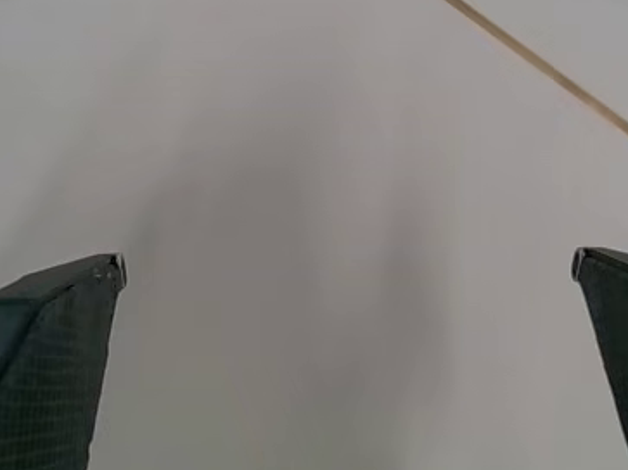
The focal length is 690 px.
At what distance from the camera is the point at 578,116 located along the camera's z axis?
0.28 metres

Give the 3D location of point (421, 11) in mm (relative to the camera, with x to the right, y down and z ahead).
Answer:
(53, -111, 333)

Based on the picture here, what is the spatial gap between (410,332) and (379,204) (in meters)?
0.05

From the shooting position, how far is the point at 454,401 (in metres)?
0.17

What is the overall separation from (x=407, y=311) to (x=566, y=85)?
0.535 feet

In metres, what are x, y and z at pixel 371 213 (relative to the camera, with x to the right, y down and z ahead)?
(0.019, -0.007, 0.221)

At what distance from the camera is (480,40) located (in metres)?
0.32

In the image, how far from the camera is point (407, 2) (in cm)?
33.6

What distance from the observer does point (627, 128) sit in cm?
28.0

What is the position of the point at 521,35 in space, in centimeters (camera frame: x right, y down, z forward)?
(10.1, -9.7, 32.7)

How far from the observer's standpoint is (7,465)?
0.07 m

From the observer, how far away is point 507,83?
0.970ft

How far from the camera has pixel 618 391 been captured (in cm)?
9.1

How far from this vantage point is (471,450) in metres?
0.16
